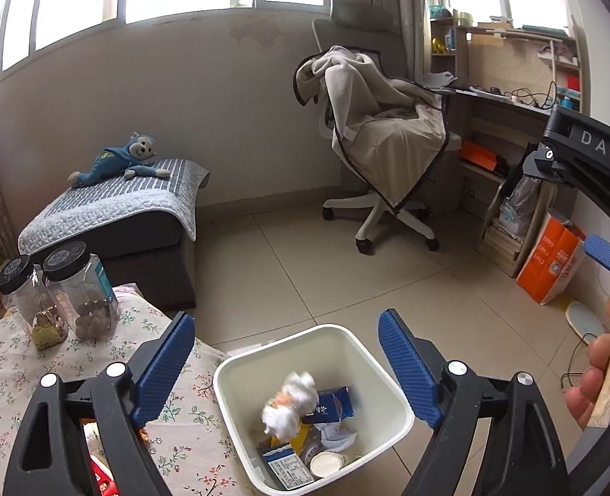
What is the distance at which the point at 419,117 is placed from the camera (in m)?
0.833

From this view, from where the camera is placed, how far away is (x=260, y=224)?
126.8cm

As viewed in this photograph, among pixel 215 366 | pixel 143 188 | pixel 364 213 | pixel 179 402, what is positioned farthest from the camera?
pixel 364 213

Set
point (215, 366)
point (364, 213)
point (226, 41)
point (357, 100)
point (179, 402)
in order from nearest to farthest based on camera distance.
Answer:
1. point (179, 402)
2. point (215, 366)
3. point (357, 100)
4. point (226, 41)
5. point (364, 213)

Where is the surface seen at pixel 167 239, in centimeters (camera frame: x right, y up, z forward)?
(-35.1, 2.2, 62.1)

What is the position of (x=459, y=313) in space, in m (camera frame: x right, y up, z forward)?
(0.524, -0.220, 0.769)

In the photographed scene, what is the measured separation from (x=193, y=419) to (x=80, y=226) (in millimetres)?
569

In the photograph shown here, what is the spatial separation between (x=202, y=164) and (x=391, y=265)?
3.091 feet

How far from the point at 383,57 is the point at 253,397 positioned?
4.660ft

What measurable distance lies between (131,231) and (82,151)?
2.457 feet

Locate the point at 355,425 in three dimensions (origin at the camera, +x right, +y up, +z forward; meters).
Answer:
(0.104, -0.345, 0.432)

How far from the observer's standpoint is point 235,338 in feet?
2.307

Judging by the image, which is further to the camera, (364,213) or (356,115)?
(364,213)

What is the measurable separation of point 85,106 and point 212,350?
3.859 feet

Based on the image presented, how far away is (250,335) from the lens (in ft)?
2.352

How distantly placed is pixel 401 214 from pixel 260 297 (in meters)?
0.713

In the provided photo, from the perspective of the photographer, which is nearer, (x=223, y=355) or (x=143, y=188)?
(x=223, y=355)

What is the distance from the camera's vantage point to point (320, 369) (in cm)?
43.7

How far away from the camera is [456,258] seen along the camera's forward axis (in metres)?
1.025

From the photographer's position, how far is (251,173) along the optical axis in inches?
49.75

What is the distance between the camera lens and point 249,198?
1317 millimetres

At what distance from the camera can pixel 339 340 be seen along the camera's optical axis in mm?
412

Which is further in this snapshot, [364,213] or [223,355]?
[364,213]
